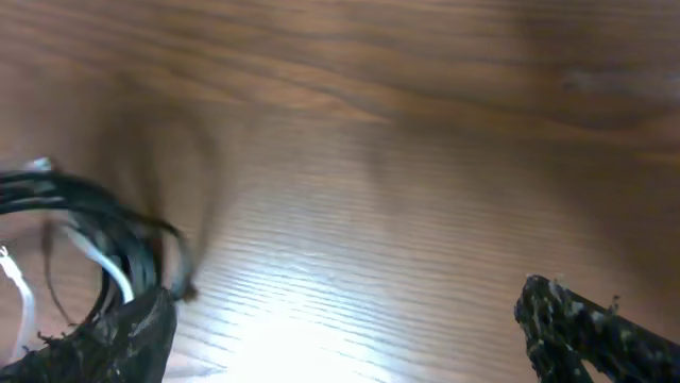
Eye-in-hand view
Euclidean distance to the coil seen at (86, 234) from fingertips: 232 mm.
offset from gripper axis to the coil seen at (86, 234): Left 179 mm and down 59 mm.
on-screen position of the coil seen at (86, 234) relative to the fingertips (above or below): Above.
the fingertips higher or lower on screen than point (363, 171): Lower.
